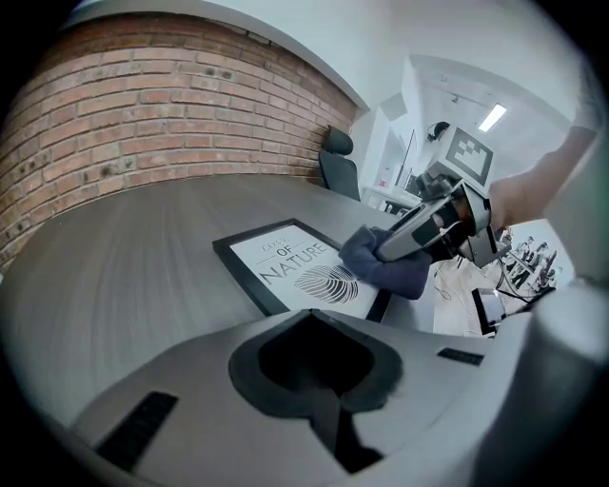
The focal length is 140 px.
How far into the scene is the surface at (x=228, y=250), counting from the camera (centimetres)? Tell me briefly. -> About 16.8 centimeters from the camera.
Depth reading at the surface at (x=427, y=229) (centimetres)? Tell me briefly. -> About 12.5 centimeters.
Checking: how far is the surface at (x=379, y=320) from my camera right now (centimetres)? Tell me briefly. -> Approximately 13.7 centimeters.
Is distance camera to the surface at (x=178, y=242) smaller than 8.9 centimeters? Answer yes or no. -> no
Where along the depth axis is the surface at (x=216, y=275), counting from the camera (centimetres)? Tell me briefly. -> About 14.1 centimeters.
